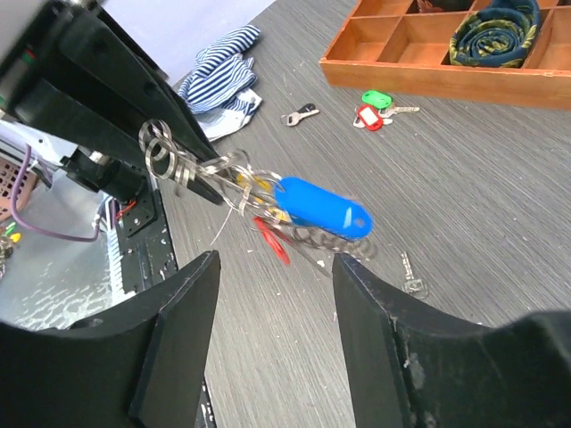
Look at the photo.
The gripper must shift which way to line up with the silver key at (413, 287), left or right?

right

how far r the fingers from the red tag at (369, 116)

37.9cm

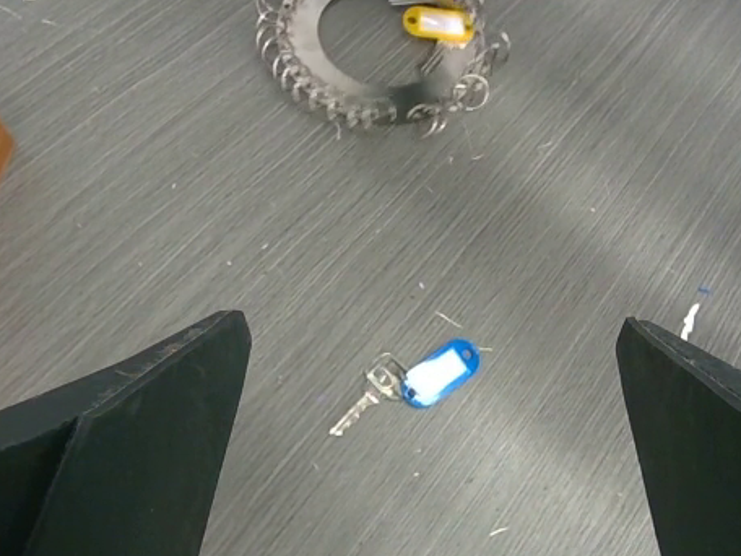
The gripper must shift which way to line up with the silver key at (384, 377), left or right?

left

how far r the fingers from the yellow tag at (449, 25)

32.8cm

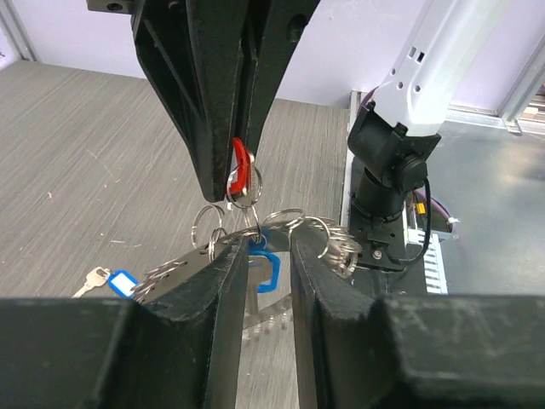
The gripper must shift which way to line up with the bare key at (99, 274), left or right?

left

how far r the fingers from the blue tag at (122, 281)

28.4cm

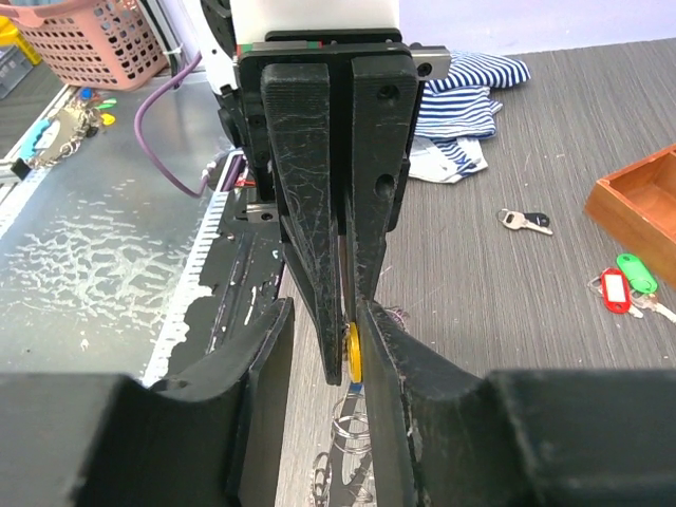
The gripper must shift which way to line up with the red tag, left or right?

right

